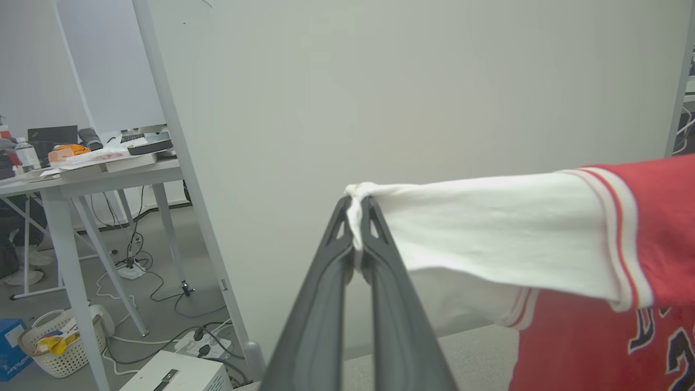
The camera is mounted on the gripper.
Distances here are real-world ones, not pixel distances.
Operator: How far is the point at [220, 74] to the point at [275, 83]?
Robot: 0.104 m
Operator: From this vantage point, how far off is the point at [492, 31]?
Robot: 0.504 m
Operator: Is the point at [302, 267] more in the foreground than the point at [507, 82]? Yes or no?
Robot: no
Operator: the depth at the point at [216, 142]?
Robot: 0.530 m
Operator: Quick one: depth of the point at [278, 74]?
Robot: 0.501 m
Operator: Estimate how far from the lens the point at [220, 74] is.
Robot: 0.494 m
